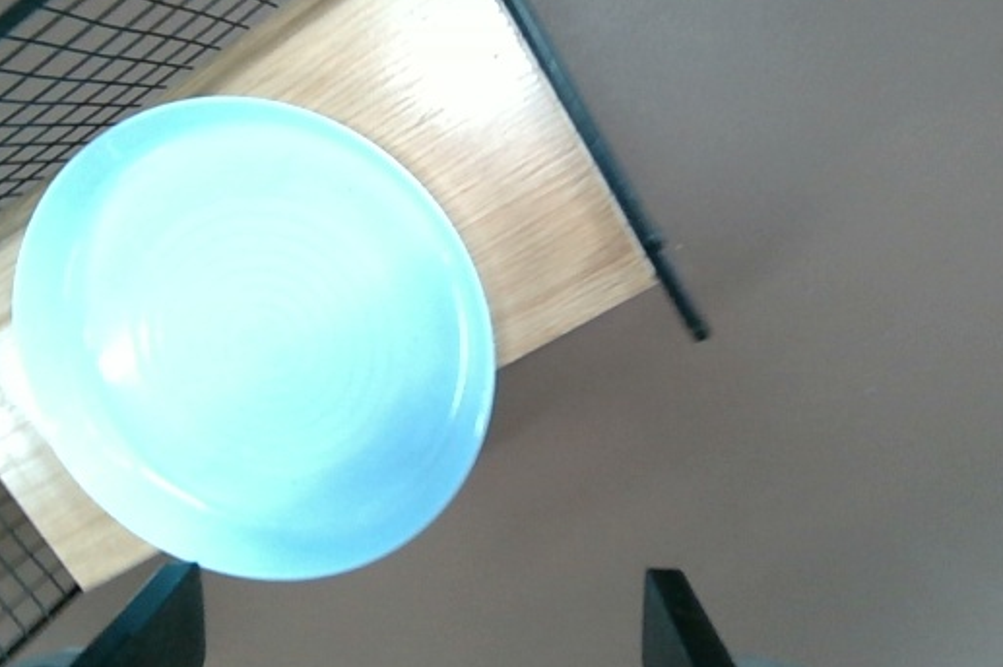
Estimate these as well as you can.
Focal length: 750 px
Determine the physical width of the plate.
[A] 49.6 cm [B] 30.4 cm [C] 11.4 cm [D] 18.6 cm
[D] 18.6 cm
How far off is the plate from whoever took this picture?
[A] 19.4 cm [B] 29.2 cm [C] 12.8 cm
[B] 29.2 cm
